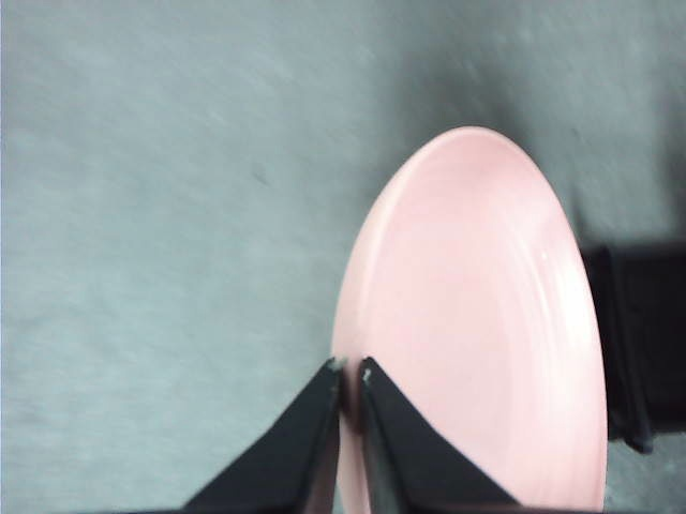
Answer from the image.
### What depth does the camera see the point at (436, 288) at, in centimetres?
20.0 cm

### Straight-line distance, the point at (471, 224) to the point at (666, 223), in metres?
0.196 m

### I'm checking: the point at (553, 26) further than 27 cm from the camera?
yes

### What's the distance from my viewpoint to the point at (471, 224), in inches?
8.4 in

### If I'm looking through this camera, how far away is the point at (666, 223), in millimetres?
329 mm

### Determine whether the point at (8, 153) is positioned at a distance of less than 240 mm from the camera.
no

